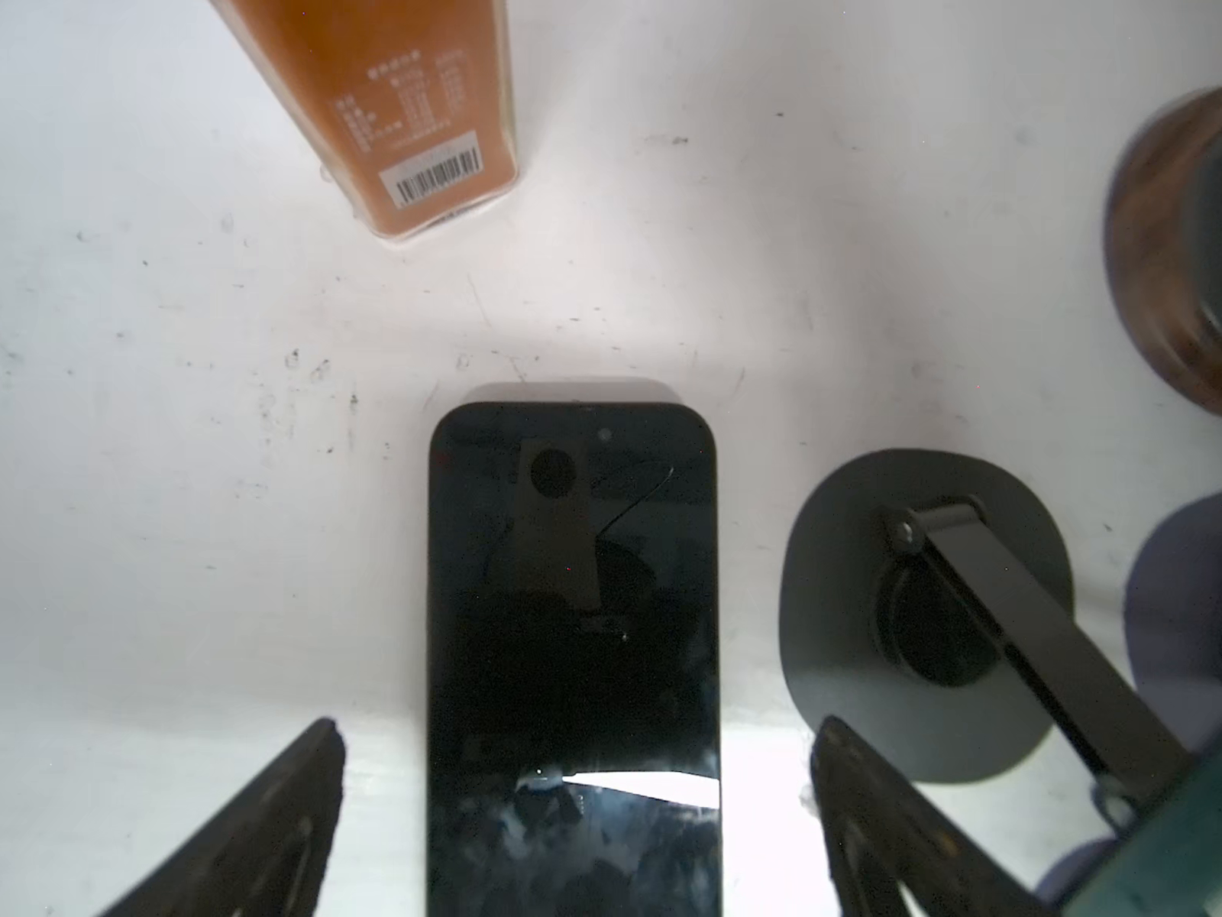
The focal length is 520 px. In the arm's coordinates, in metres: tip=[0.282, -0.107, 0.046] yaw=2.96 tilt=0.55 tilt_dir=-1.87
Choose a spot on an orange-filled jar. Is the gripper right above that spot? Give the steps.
Orange-filled jar: at (399, 96)
Where the gripper would land: (559, 682)
Offset right in the image: about -0.031 m
Offset up in the image: about 0.108 m
Image right, in the arm's axes = (cos(yaw), sin(yaw)) = (cos(2.96), sin(2.96)) = (-0.984, 0.181)
Image up, in the arm's axes = (-sin(yaw), cos(yaw)) = (-0.181, -0.984)
Move = offset right * image right + offset up * image up = -0.031 * (-0.984, 0.181) + 0.108 * (-0.181, -0.984) = (0.011, -0.112) m
Target = tip + move = (0.282, -0.107) + (0.011, -0.112) = (0.293, -0.219) m
Distance to move = sqrt(0.011^2 + (-0.112)^2) = 0.113 m
Lined up (within 0.02 m)? 0.113 >= 0.02, so no
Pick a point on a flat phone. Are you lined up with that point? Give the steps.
Flat phone: at (573, 594)
Where the gripper would land: (559, 682)
Offset right in the image: about 0.003 m
Offset up in the image: about 0.020 m
Image right, in the arm's axes = (cos(yaw), sin(yaw)) = (cos(2.96), sin(2.96)) = (-0.984, 0.181)
Image up, in the arm's axes = (-sin(yaw), cos(yaw)) = (-0.181, -0.984)
Move = offset right * image right + offset up * image up = 0.003 * (-0.984, 0.181) + 0.020 * (-0.181, -0.984) = (-0.007, -0.019) m
Target = tip + move = (0.282, -0.107) + (-0.007, -0.019) = (0.275, -0.126) m
Distance to move = sqrt((-0.007)^2 + (-0.019)^2) = 0.02025 m
Lined up (within 0.02 m)? 0.02025 >= 0.02, so no
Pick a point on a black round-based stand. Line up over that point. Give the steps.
Black round-based stand: at (842, 571)
Where the gripper would land: (559, 682)
Offset right in the image: about 0.076 m
Offset up in the image: about 0.023 m
Image right, in the arm's axes = (cos(yaw), sin(yaw)) = (cos(2.96), sin(2.96)) = (-0.984, 0.181)
Image up, in the arm's axes = (-sin(yaw), cos(yaw)) = (-0.181, -0.984)
Move = offset right * image right + offset up * image up = 0.076 * (-0.984, 0.181) + 0.023 * (-0.181, -0.984) = (-0.079, -0.009) m
Target = tip + move = (0.282, -0.107) + (-0.079, -0.009) = (0.203, -0.116) m
Distance to move = sqrt((-0.079)^2 + (-0.009)^2) = 0.080 m
Lined up before moving (within 0.02 m)? 0.080 >= 0.02, so no
